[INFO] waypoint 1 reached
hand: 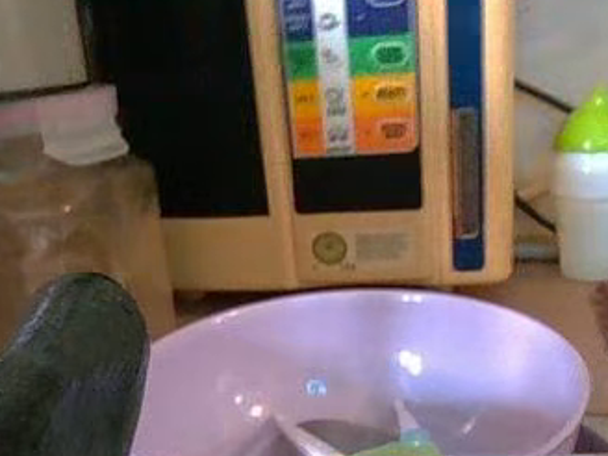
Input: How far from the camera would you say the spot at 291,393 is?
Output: Roughly 28.6cm.
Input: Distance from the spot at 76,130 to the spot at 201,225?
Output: Roughly 12.7cm.
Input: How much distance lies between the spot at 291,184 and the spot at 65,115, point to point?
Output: Roughly 13.7cm.
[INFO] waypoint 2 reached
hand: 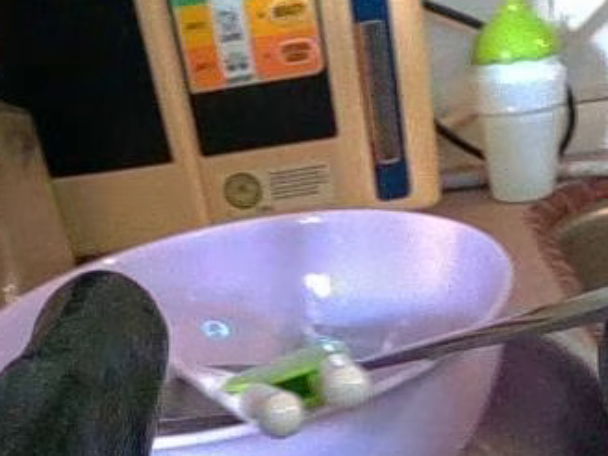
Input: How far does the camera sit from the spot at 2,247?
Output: Roughly 30.6cm.
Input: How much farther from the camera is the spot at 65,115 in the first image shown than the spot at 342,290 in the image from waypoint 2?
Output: 6.6cm.
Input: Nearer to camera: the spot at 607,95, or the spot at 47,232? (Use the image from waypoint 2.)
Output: The spot at 47,232.
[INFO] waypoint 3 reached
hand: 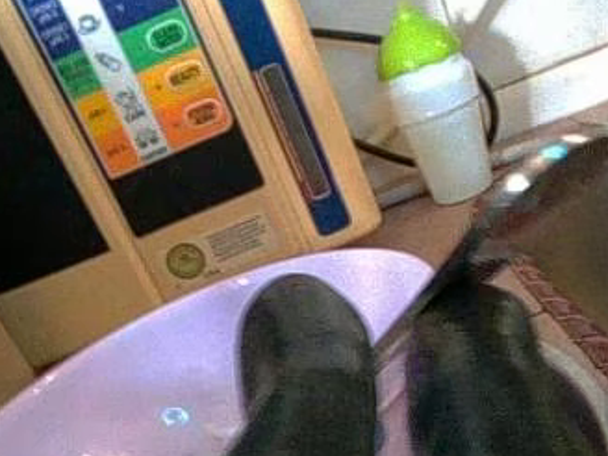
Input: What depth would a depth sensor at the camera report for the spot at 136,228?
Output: Roughly 38.1cm.
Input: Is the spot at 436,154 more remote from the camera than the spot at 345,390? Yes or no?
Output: Yes.
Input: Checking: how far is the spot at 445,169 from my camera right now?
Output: Roughly 44.0cm.
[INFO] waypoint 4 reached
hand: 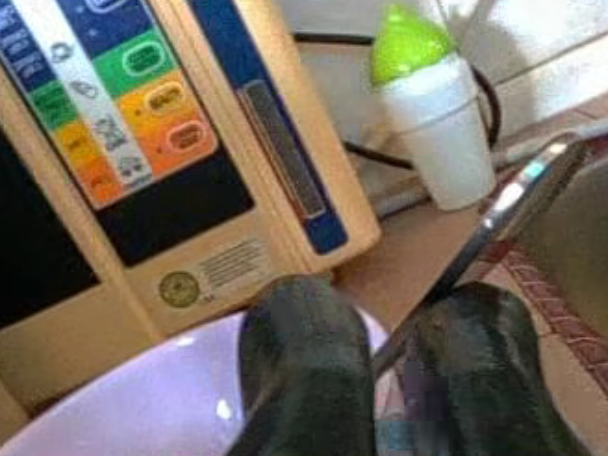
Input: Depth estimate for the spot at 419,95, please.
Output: Roughly 40.3cm.
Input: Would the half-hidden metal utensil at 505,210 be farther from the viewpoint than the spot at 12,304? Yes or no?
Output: No.
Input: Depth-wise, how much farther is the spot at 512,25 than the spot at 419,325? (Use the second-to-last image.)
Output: Roughly 42.7cm.
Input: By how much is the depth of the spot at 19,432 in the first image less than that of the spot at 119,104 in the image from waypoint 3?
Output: 29.9cm.
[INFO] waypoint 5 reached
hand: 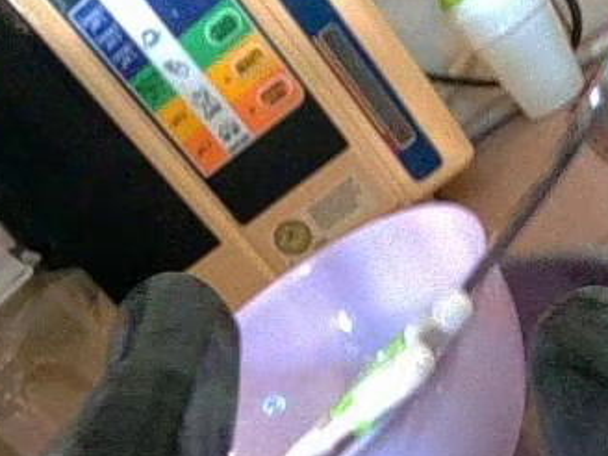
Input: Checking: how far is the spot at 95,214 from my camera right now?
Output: Roughly 40.2cm.
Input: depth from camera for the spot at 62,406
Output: Roughly 30.0cm.
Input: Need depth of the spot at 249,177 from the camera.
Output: Roughly 38.9cm.
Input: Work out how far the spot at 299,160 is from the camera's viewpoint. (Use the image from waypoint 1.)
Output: Roughly 41.4cm.
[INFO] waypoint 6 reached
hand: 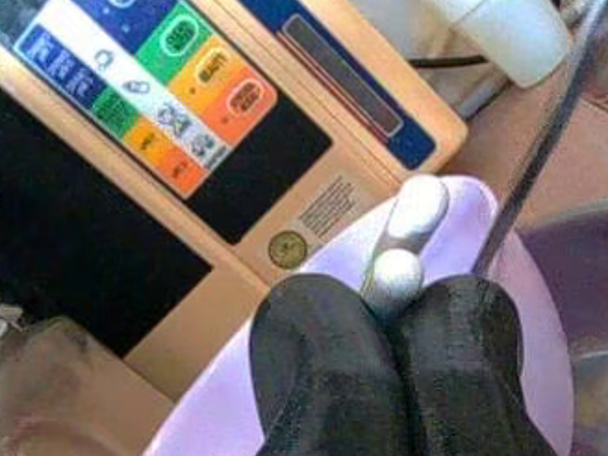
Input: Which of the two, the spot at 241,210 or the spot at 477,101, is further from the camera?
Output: The spot at 477,101.
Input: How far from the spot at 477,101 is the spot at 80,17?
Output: Roughly 22.8cm.
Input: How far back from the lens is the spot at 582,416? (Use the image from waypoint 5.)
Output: Roughly 8.2cm.
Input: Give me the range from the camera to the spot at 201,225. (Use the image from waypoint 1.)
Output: Roughly 43.6cm.
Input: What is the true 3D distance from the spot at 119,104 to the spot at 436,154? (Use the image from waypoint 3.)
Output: Roughly 18.0cm.
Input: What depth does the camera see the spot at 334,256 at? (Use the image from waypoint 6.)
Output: Roughly 24.4cm.
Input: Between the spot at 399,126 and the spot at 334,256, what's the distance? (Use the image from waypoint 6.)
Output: Roughly 12.6cm.
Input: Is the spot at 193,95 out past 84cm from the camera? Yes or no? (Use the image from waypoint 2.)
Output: No.
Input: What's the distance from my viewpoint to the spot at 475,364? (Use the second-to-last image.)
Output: Roughly 15.0cm.
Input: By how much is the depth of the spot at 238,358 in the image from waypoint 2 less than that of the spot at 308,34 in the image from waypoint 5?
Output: 11.6cm.
